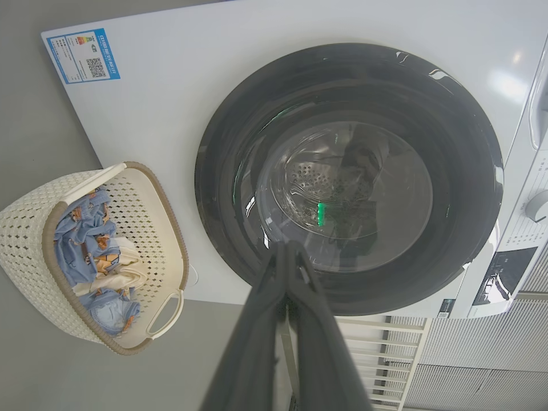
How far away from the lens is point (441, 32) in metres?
0.303

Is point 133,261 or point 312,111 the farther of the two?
point 133,261

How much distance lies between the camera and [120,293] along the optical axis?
19.53 inches

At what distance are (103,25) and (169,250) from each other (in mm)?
386

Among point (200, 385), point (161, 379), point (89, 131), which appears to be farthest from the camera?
point (200, 385)

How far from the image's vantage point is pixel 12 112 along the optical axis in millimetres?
386

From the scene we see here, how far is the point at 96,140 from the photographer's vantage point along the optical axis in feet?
1.573

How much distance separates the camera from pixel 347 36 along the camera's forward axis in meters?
0.330

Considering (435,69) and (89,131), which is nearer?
(435,69)

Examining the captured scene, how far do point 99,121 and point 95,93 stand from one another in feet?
0.149

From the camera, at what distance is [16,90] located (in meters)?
0.389

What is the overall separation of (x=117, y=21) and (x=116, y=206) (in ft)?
0.959

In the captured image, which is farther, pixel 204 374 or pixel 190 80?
pixel 204 374

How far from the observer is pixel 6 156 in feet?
1.257

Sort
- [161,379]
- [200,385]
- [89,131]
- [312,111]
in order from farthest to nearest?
1. [200,385]
2. [161,379]
3. [89,131]
4. [312,111]

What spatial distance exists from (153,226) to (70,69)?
0.928 ft

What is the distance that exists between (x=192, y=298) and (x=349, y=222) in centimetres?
41.4

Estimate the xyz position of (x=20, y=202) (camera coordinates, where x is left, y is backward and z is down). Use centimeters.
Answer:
(33.6, -38.3, -0.4)

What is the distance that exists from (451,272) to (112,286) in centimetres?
57.0

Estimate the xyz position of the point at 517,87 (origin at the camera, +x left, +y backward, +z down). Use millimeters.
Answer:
(-303, -319, -148)

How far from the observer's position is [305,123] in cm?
40.2

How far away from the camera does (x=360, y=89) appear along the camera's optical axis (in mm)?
340

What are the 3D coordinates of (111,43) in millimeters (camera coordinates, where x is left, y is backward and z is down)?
(221, -383, -220)
